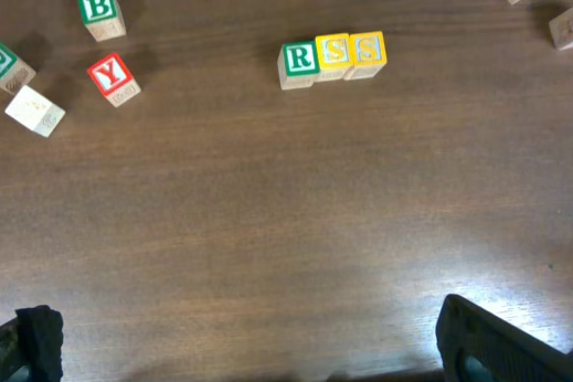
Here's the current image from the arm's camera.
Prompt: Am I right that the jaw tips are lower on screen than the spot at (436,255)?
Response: yep

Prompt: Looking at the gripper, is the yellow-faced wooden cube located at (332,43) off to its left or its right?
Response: right

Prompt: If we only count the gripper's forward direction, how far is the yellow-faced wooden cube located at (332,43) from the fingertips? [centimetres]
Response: around 27.2 cm

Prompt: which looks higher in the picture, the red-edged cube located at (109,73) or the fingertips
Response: the red-edged cube located at (109,73)

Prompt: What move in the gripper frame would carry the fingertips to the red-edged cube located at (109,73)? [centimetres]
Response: left: 11.2 cm, up: 3.2 cm and forward: 25.2 cm

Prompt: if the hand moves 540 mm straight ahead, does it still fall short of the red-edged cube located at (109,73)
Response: nope

